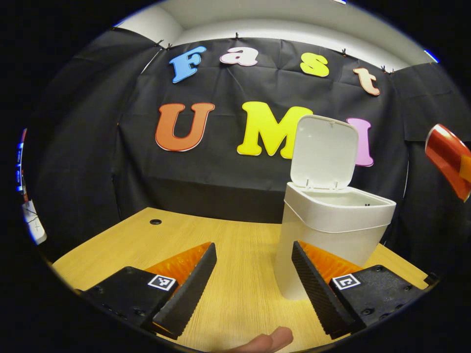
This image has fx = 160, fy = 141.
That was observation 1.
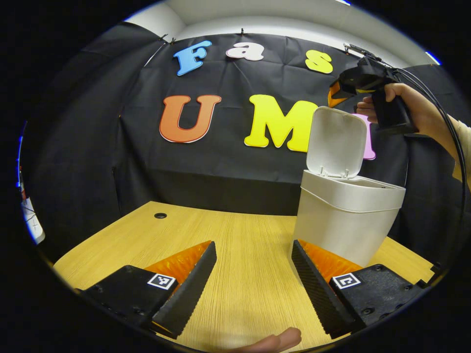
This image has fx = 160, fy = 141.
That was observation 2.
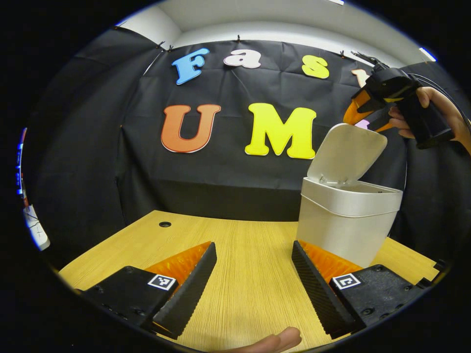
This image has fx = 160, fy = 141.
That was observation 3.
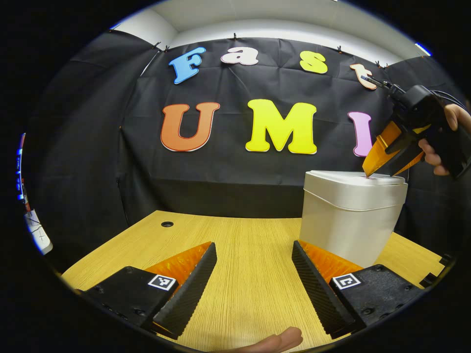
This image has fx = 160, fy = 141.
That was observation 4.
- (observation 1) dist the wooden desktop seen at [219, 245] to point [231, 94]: 746 millimetres.
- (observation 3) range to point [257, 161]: 697 millimetres.
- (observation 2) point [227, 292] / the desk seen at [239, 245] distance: 191 millimetres.
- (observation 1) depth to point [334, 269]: 76 millimetres.
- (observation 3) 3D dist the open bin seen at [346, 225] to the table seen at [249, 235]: 398 millimetres.
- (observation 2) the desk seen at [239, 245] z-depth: 424 millimetres.
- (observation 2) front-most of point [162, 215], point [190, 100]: Point [162, 215].
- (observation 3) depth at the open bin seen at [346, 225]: 193 millimetres.
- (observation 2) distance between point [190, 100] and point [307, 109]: 586 millimetres.
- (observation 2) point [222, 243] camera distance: 431 millimetres.
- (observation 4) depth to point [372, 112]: 559 millimetres.
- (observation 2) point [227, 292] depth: 240 millimetres.
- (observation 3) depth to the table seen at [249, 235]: 535 millimetres.
